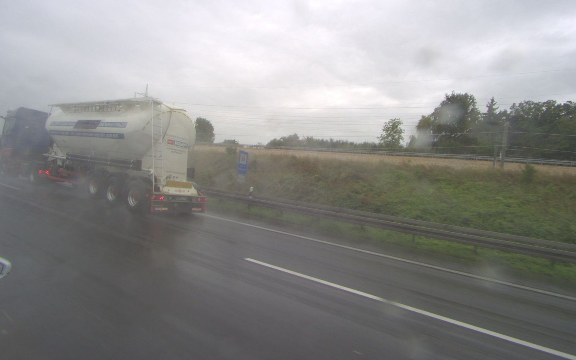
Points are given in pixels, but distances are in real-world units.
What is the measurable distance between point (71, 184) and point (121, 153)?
498 cm

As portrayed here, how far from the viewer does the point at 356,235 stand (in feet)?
37.9

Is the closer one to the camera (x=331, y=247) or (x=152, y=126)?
(x=331, y=247)

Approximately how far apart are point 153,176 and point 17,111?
1165 centimetres

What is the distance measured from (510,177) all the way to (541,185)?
52.8 inches

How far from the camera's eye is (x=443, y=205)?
13941 millimetres

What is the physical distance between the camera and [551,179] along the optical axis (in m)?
15.0

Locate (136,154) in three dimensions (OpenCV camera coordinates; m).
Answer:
(-5.22, -1.09, 10.11)

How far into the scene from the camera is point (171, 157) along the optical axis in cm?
977

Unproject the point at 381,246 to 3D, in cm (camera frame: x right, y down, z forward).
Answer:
(348, 212, 1117)

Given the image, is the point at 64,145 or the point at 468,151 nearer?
the point at 64,145

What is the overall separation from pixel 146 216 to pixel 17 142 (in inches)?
456

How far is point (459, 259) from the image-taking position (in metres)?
9.65

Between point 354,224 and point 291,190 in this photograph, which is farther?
point 291,190

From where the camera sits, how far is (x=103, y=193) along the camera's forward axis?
1052 cm

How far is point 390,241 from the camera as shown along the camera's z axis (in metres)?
10.9

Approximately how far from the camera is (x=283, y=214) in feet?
53.4

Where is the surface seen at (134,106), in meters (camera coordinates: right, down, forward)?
(-5.38, -2.74, 10.30)

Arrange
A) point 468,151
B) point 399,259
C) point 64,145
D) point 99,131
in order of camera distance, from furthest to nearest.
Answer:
point 468,151
point 64,145
point 99,131
point 399,259

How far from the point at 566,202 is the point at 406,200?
21.2ft

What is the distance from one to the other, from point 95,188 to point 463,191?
1666cm

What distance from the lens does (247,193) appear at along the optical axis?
16602mm

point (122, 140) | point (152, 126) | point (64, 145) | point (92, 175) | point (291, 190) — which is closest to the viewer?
point (152, 126)
